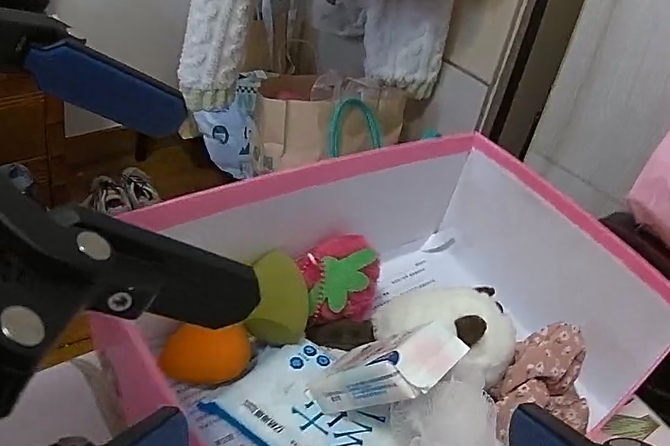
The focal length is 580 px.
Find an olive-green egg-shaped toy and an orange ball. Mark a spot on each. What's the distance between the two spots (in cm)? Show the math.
Olive-green egg-shaped toy: pixel (281, 297), depth: about 32.5 cm
Orange ball: pixel (205, 353), depth: about 29.7 cm
Offset in the image plane: about 4.7 cm
Depth offset = 32.5 - 29.7 = 2.8 cm
Straight-line distance = sqrt(offset in the image plane^2 + depth offset^2) = sqrt(4.7^2 + 2.8^2) = 5.5 cm
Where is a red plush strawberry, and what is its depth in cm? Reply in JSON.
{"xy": [343, 282], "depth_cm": 35.3}
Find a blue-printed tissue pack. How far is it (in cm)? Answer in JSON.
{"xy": [308, 425], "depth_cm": 30.1}
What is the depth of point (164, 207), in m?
0.27
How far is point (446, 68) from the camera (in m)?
1.24
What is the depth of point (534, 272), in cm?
39.5
